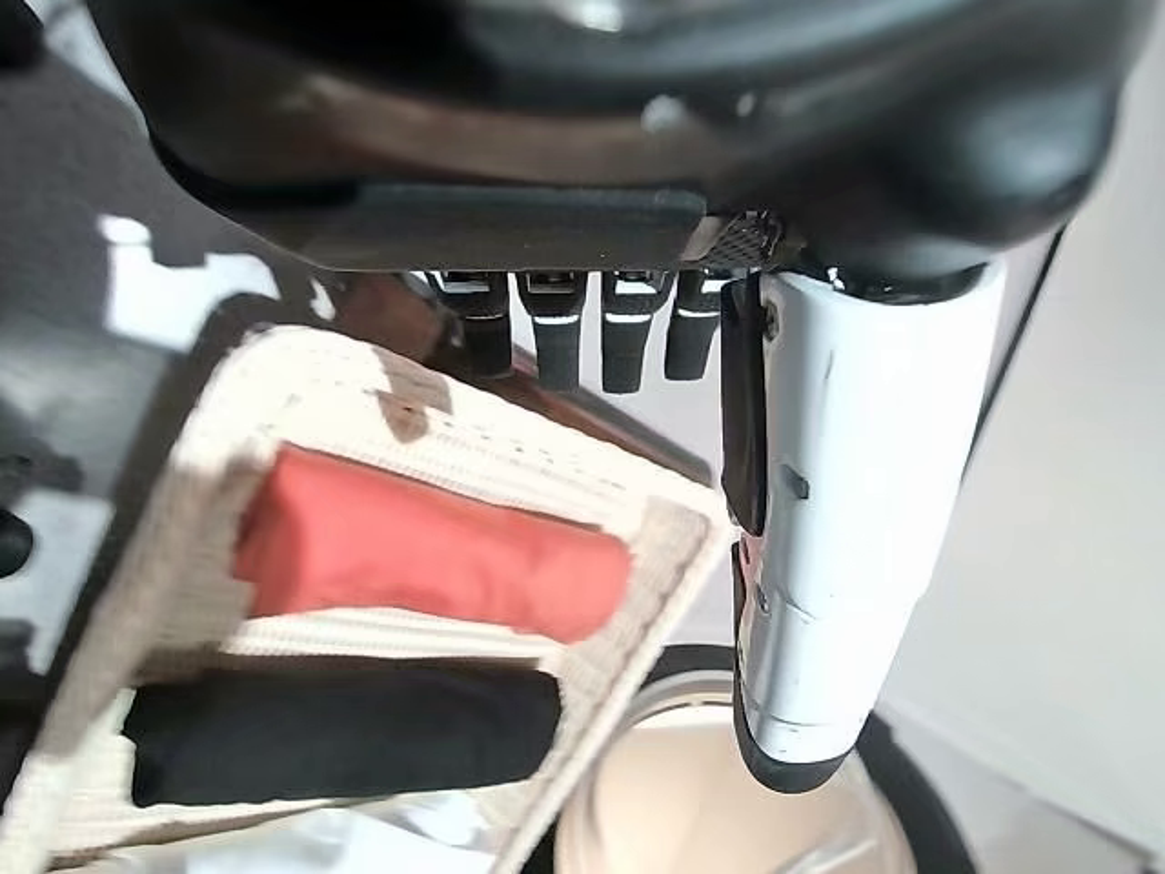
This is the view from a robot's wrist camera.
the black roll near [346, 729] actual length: 0.232 meters.
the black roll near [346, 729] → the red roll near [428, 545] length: 0.105 meters.
